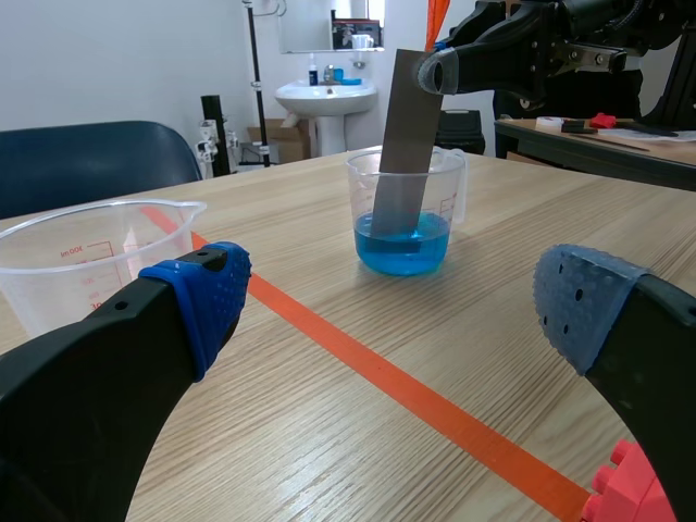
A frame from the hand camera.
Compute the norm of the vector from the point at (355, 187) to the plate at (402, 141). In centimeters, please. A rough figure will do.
5 centimeters
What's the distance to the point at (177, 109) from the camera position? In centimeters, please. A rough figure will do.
215 centimeters
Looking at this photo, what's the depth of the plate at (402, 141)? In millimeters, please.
325 millimeters
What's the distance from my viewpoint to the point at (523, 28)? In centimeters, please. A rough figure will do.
27 centimeters
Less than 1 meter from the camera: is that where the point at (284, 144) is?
No
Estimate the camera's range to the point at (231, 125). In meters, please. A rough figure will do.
2.33 meters
